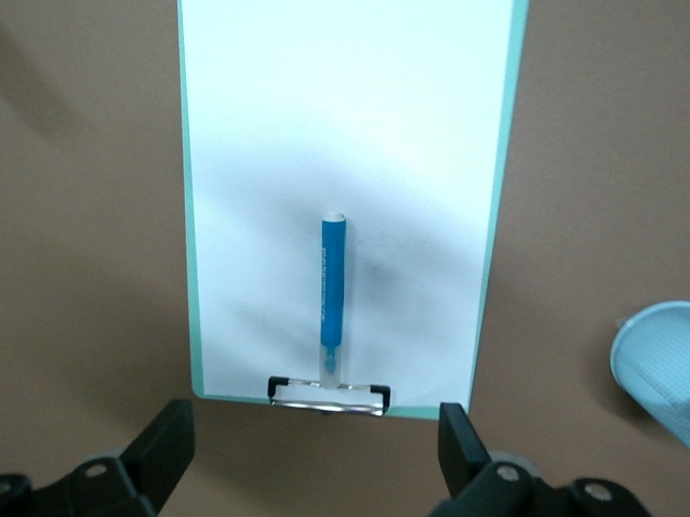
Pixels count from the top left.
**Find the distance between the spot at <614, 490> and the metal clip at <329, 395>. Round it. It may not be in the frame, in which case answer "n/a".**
around 25 cm

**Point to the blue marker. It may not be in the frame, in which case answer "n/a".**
<333, 297>

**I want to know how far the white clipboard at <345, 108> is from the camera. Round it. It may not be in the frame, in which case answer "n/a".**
around 28 cm

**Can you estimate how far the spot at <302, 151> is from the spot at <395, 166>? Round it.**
around 6 cm

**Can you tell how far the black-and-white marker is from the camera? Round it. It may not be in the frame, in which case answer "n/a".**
n/a

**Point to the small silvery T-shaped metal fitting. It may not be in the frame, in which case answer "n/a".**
n/a

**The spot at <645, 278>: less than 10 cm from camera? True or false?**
false

